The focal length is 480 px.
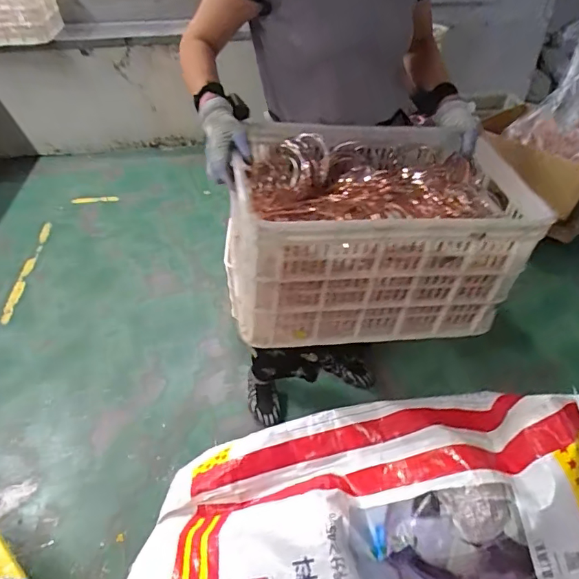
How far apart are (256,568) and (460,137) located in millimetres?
897

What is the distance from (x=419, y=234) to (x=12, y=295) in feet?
5.999

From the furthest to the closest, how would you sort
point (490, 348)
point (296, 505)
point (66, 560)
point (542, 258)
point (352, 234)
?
point (542, 258) > point (490, 348) > point (66, 560) > point (296, 505) > point (352, 234)

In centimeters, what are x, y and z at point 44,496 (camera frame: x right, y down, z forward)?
(-69.7, 58.8, 135.5)

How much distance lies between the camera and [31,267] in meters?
2.125

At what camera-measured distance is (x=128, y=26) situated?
2.195m

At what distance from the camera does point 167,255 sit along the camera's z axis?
2.133 m

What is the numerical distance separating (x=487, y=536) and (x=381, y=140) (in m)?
0.722

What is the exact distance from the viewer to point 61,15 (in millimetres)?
2088

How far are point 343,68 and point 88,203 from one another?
5.974ft

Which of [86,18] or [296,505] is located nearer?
[296,505]

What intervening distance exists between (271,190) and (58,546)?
1094 mm

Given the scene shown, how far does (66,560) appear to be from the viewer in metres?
1.233

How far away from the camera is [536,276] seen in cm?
199.9

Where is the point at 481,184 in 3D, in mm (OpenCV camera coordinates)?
(379, -207, 943)

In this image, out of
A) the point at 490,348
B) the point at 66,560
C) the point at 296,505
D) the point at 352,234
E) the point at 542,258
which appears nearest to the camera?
the point at 352,234

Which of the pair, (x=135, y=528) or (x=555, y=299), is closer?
(x=135, y=528)

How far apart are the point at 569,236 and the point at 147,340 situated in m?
1.781

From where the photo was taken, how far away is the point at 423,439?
833 mm

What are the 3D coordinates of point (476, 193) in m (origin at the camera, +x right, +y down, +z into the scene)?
(0.361, -0.185, 0.917)

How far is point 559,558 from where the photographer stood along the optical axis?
2.245ft

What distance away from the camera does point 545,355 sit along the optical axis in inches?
67.94

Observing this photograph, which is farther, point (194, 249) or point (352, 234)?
point (194, 249)
